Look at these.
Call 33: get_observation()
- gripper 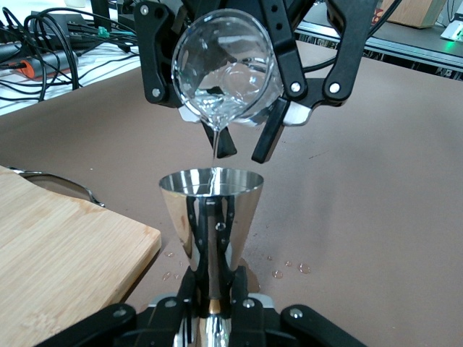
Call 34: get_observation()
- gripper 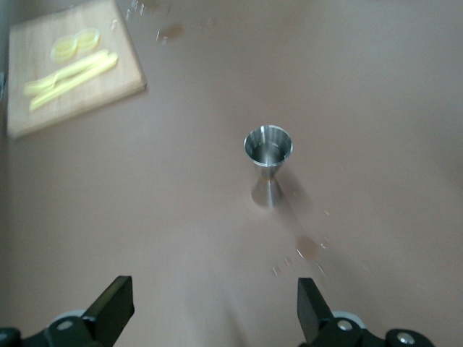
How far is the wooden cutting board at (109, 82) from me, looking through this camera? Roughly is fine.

Approx. 20 in

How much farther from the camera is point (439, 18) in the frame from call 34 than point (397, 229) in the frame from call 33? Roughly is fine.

8 in

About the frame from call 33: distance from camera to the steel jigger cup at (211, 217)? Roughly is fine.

Approx. 4 in

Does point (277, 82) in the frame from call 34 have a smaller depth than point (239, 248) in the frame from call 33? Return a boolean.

False

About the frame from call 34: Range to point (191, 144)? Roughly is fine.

Approx. 17 in

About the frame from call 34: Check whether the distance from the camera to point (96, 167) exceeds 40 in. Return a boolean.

False

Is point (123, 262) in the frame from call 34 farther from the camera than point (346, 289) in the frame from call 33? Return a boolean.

True

